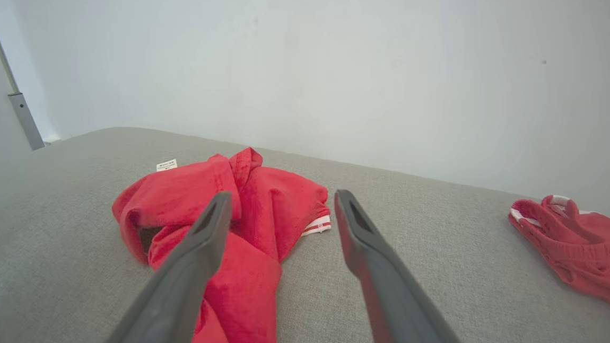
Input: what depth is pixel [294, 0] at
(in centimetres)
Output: 57.5 cm
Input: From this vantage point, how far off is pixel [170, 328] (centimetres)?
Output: 5.4 cm
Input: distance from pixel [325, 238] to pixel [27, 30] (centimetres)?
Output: 131.5 cm
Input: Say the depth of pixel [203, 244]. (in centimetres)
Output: 7.8 cm
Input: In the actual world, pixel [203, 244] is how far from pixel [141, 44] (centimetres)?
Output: 88.1 cm
